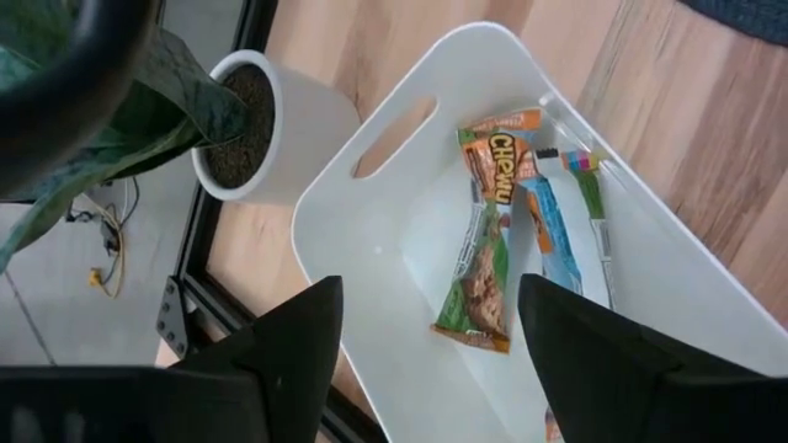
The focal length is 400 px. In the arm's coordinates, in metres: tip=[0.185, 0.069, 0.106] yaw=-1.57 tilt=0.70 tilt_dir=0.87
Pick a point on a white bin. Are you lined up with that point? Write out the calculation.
White bin: at (378, 223)
Spot straight below the gripper: (544, 276)
Offset right in the image ≈ -0.094 m
Offset up in the image ≈ 0.032 m
Image right, in the arm's axes = (cos(yaw), sin(yaw)) = (cos(-1.57), sin(-1.57)) = (0.001, -1.000)
Image up, in the arm's axes = (-sin(yaw), cos(yaw)) = (1.000, 0.001)
Move = offset right × image right + offset up × image up = -0.094 × (0.001, -1.000) + 0.032 × (1.000, 0.001) = (0.032, 0.094) m
Goal = tip + move = (0.185, 0.069) + (0.032, 0.094) = (0.217, 0.163) m
Distance to move = √(0.032² + 0.094²) = 0.099 m
Lined up (within 0.02 m)? 0.099 ≥ 0.02, so no
